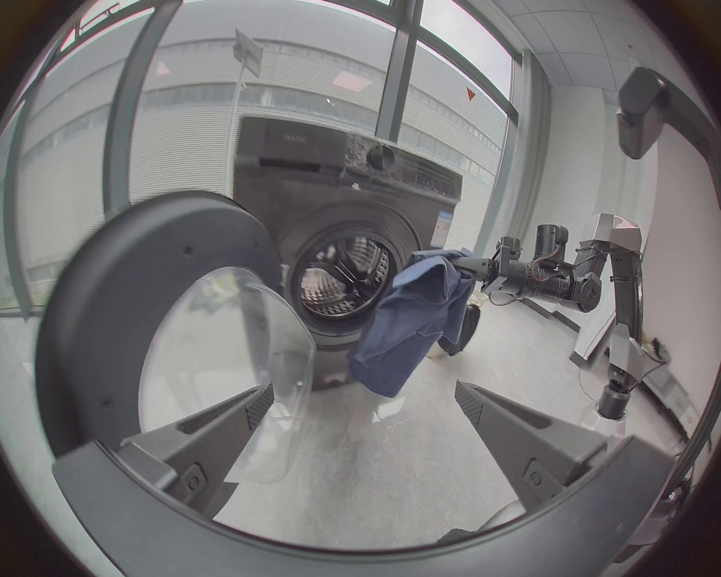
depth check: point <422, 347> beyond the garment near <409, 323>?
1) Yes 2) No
1
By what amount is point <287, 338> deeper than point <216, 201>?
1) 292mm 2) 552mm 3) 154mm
3
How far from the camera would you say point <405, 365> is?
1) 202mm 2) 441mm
2
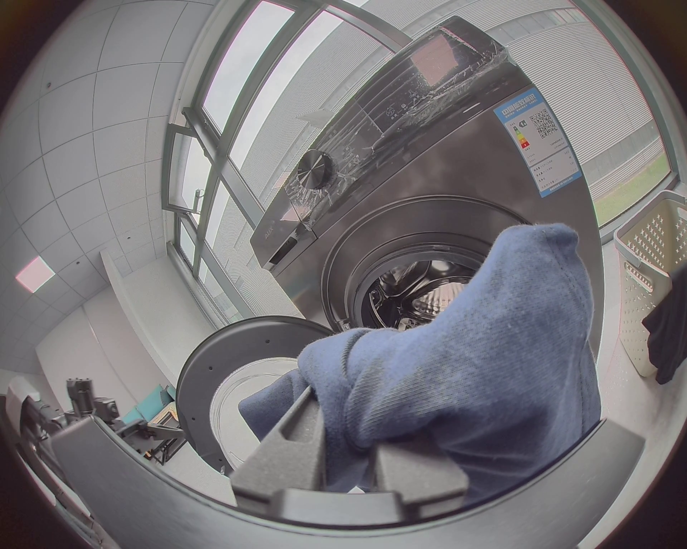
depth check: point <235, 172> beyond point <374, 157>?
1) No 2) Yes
2
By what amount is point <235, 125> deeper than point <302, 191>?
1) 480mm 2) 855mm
2
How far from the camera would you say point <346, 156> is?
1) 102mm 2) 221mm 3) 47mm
2
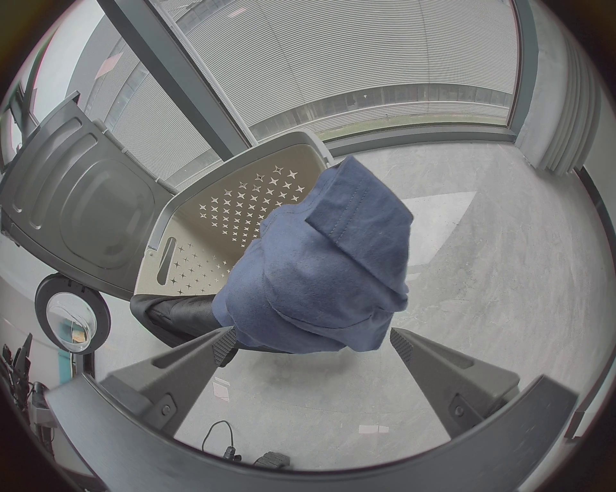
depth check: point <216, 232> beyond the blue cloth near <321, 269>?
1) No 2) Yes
2
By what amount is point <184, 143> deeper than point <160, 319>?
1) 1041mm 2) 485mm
2
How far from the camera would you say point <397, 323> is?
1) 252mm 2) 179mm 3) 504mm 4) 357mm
4
